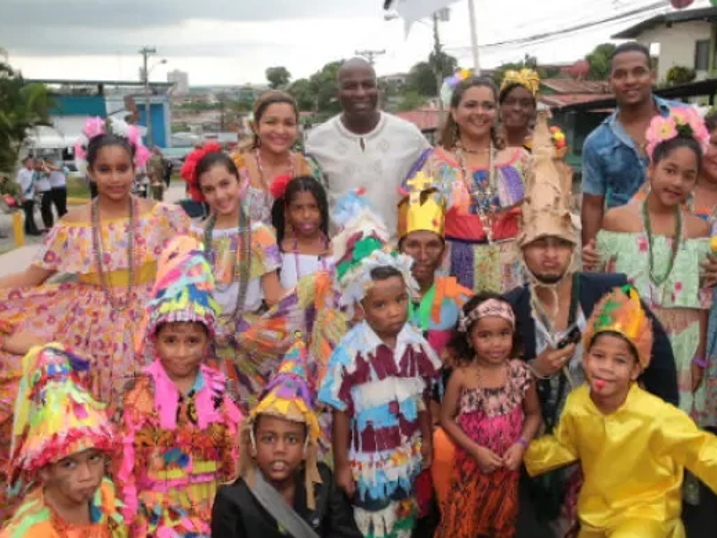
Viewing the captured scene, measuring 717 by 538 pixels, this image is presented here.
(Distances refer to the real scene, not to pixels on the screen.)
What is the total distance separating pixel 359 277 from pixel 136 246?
126cm

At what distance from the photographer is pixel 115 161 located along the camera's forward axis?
3.86m

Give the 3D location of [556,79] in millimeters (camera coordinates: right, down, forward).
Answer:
(12344, -11827, 47616)

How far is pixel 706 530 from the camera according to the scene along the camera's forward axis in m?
4.12

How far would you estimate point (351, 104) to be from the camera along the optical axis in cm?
510

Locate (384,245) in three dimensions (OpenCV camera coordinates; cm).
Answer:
(12, -11, 363)

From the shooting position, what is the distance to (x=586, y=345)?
3.57 metres

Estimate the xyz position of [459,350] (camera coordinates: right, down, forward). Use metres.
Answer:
(0.49, 0.39, 3.68)

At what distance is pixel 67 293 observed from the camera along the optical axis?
156 inches

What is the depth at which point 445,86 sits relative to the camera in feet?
16.4

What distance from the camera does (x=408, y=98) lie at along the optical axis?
193ft

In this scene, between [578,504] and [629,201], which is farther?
[629,201]

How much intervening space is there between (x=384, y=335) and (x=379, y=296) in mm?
198

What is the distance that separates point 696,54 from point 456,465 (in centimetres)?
3255

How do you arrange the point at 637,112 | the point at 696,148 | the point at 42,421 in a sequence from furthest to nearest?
the point at 637,112 → the point at 696,148 → the point at 42,421

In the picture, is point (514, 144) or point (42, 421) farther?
point (514, 144)

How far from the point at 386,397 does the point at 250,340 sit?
0.97 meters

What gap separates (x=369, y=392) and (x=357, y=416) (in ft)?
0.40

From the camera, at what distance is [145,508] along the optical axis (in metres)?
3.14

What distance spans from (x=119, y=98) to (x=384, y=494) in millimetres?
63360

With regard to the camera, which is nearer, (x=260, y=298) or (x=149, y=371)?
(x=149, y=371)

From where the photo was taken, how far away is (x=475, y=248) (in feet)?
14.3

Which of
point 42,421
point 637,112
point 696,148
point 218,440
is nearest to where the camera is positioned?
point 42,421
